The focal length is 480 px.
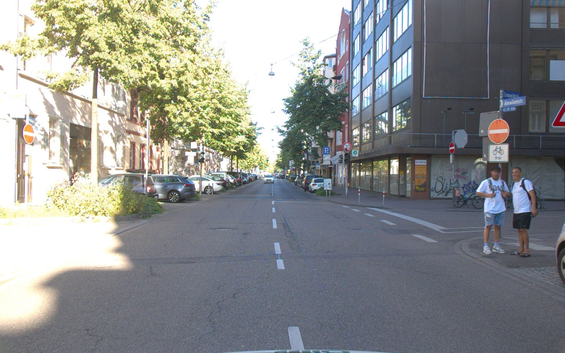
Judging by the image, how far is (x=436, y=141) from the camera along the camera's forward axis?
29.2 meters

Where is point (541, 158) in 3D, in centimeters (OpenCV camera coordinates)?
(1596, -94, 2982)

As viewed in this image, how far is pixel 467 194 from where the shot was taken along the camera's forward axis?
24.3 meters

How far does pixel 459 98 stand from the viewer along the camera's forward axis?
29.0 m

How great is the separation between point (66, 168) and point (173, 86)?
7.36 meters

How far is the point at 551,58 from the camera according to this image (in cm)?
3331

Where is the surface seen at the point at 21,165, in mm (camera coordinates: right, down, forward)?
(-12096, -364, 21641)

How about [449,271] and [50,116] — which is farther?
[50,116]

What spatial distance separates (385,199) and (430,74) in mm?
7866

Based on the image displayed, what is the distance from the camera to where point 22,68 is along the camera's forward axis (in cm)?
2092

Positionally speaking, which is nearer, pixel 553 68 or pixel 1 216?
pixel 1 216

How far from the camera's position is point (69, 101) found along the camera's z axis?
25915 millimetres

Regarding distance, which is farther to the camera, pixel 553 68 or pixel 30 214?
pixel 553 68

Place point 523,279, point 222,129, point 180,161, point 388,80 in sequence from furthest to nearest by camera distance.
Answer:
point 180,161 > point 222,129 > point 388,80 > point 523,279

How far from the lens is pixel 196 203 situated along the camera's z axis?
990 inches

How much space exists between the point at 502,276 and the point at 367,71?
127 feet

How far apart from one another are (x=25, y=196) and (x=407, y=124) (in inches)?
880

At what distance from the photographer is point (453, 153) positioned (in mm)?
24810

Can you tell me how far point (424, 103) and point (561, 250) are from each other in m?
23.2

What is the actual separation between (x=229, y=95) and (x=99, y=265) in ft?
114

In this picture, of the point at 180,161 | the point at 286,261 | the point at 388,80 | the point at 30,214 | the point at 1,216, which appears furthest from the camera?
the point at 180,161

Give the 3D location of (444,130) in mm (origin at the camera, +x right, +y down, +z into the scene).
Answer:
(9729, -2574, 29458)

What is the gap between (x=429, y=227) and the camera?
14.6 m
